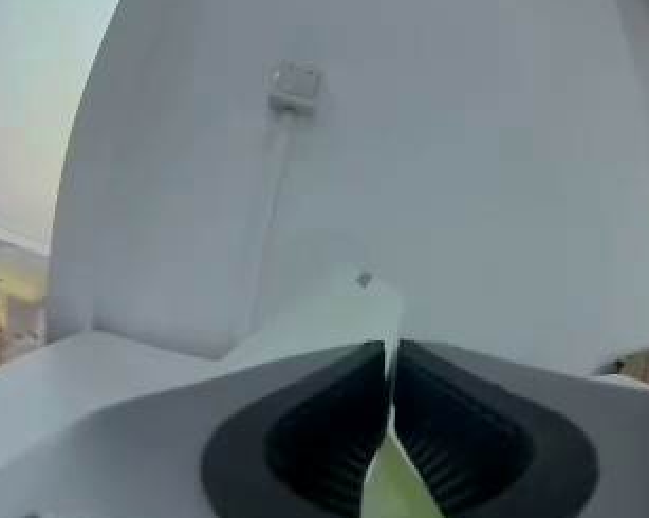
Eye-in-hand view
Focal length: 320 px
Comparing the surface at (432, 85) with the surface at (620, 85), the object at greater depth is the surface at (620, 85).
The surface at (383, 282) has a depth from the camera of six hundred nineteen millimetres.
Along the camera's viewing axis, the surface at (307, 199) is five hundred seventy-one millimetres out.
The distance from the surface at (620, 85) to the surface at (432, 85) is seven hundred sixty-nine millimetres.
Seen from the camera, the surface at (252, 297) lies at a depth of five hundred eighty-seven millimetres.
Depth comparison of the surface at (529, 170) and the surface at (163, 17): the farther is the surface at (529, 170).
The estimated distance from the surface at (529, 170) to the surface at (163, 17) is eight hundred fifty-one millimetres.
